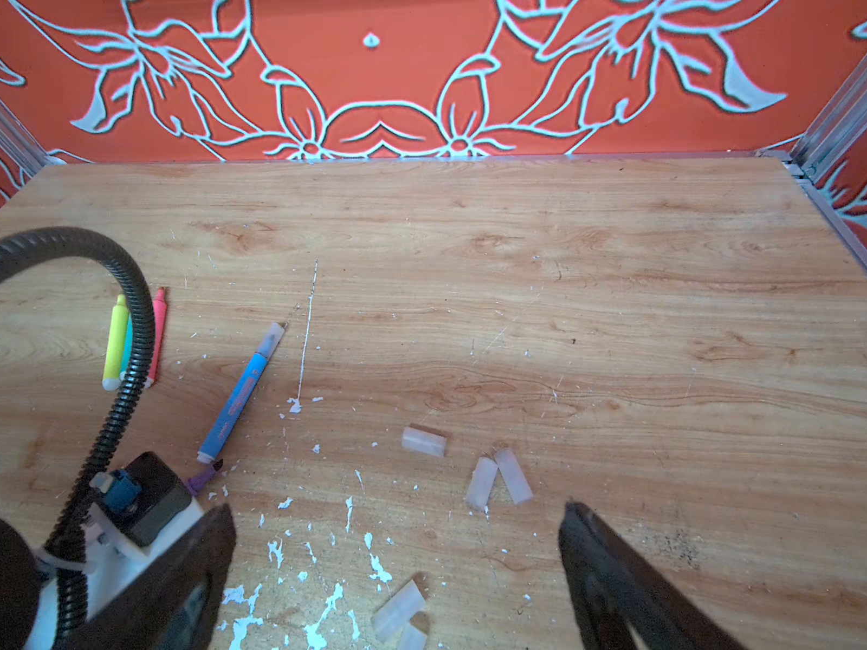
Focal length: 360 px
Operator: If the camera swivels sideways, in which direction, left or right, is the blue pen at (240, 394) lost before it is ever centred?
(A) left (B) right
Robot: (B) right
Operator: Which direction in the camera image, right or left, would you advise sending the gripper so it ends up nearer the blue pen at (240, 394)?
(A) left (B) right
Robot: (A) left
